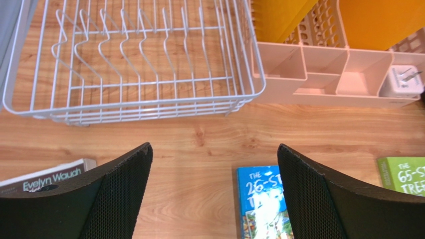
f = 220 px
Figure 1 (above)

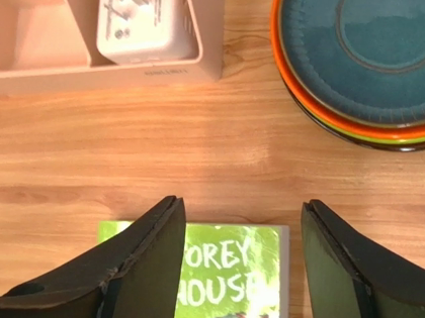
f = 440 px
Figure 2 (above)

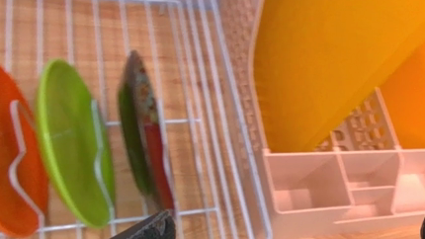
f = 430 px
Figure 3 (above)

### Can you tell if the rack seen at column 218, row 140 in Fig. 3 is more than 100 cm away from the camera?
No

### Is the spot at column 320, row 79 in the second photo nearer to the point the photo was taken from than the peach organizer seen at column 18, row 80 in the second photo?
Yes

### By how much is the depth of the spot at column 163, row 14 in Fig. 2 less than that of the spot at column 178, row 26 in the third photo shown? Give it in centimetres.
34.3 cm

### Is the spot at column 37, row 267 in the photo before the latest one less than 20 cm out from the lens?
No

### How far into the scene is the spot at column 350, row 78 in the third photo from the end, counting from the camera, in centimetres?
~40.7 cm

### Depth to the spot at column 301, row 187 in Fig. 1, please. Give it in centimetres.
~10.7 cm

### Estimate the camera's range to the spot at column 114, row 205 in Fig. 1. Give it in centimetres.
~9.3 cm

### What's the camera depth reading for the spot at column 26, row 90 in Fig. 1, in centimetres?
~35.9 cm

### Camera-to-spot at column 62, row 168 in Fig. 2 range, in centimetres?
~35.0 cm

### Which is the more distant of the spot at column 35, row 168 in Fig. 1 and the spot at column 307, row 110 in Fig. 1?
The spot at column 307, row 110 in Fig. 1

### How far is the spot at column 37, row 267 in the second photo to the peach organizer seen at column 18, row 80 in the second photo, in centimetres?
~14.3 cm

